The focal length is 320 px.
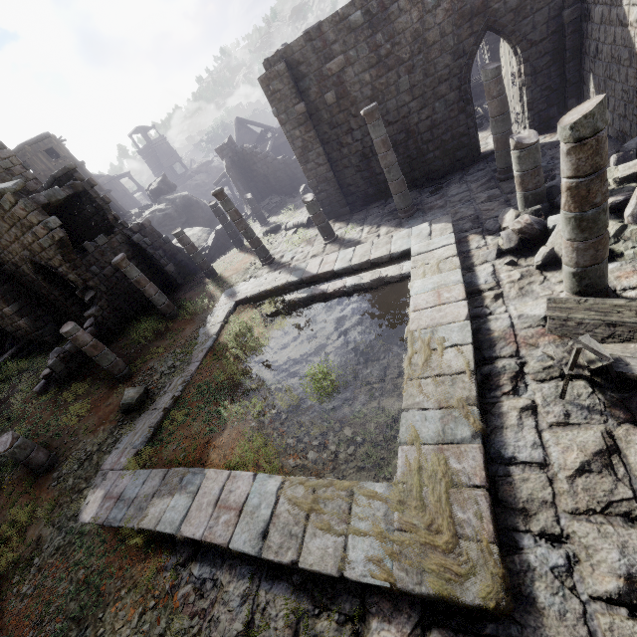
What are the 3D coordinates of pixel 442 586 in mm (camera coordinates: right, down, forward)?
(1426, 3086, 3664)

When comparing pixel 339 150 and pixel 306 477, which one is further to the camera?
pixel 339 150

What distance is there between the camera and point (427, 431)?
204 inches

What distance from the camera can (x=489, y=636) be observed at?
11.5 ft

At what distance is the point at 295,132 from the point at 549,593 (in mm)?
15392

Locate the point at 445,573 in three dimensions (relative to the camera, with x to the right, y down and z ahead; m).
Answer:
(1.49, 2.99, 3.74)

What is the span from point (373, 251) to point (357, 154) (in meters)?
5.93

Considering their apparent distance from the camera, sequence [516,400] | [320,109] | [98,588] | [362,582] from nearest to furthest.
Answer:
[362,582], [516,400], [98,588], [320,109]

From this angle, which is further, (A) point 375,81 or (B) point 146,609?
(A) point 375,81

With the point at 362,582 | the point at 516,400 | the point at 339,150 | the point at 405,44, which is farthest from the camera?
the point at 339,150

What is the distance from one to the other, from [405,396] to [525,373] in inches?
79.6

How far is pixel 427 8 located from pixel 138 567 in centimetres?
1726

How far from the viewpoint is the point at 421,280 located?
819 centimetres

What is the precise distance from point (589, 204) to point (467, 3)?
10353 millimetres

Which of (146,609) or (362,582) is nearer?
(362,582)

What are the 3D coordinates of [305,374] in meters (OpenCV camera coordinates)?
(-0.34, 1.41, 7.96)

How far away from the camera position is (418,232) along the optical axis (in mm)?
10203

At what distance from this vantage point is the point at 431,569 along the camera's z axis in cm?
382

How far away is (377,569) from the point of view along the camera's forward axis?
407 cm

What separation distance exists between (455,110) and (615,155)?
22.0 feet

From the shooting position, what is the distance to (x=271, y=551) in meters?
4.86

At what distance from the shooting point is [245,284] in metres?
14.1

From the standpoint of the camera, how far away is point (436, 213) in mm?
11336
